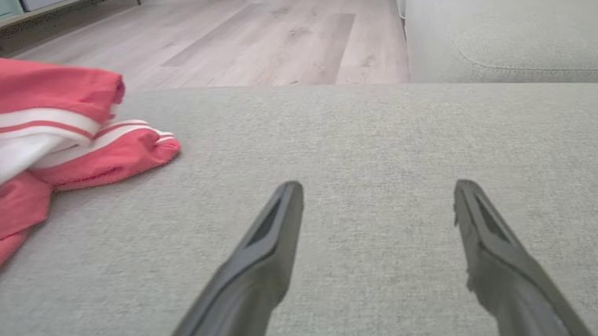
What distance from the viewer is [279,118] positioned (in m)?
0.33

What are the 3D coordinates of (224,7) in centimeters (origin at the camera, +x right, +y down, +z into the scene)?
(-46.5, -103.0, 255.2)

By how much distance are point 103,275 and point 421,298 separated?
0.510 ft

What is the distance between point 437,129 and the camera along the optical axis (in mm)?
277

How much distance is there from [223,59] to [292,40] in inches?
14.34

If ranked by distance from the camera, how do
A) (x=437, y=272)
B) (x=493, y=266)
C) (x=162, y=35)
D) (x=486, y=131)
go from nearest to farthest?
1. (x=493, y=266)
2. (x=437, y=272)
3. (x=486, y=131)
4. (x=162, y=35)

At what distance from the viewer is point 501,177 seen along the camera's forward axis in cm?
21.6

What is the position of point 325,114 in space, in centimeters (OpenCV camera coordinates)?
(2.3, -4.6, 32.7)

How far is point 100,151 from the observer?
0.903 ft

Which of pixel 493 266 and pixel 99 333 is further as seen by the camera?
pixel 99 333

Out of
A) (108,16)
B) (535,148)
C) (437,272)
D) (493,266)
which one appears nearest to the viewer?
(493,266)

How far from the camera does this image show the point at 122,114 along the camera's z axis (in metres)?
0.39

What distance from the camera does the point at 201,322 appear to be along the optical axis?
6.8cm

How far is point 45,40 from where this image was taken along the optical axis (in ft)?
7.03

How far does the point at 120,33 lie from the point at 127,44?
0.887 ft

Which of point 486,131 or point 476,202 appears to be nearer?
point 476,202

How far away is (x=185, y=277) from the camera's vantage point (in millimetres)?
197

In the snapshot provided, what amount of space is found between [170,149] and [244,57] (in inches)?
57.02

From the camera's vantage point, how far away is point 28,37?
2215mm

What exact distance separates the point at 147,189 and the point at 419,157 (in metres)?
0.18

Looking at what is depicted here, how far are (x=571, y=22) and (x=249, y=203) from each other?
2.082 ft

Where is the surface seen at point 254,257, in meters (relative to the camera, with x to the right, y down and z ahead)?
(-0.009, 0.018, 0.080)

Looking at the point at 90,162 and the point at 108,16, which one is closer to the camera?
the point at 90,162
